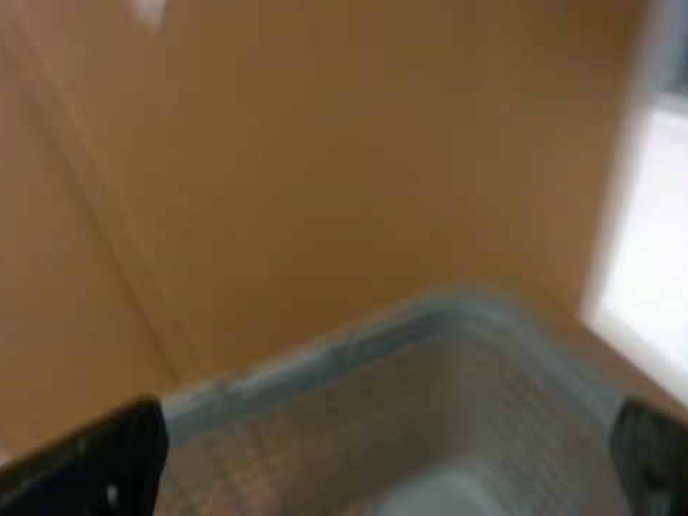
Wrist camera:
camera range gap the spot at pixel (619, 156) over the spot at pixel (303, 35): 184 mm
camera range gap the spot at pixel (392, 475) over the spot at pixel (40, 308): 93 mm
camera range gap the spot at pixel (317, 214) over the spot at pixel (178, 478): 72 mm
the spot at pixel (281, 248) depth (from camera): 482 mm
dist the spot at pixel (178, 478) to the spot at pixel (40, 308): 188 mm
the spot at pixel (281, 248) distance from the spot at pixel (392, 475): 280 mm
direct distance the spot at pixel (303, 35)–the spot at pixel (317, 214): 166 mm
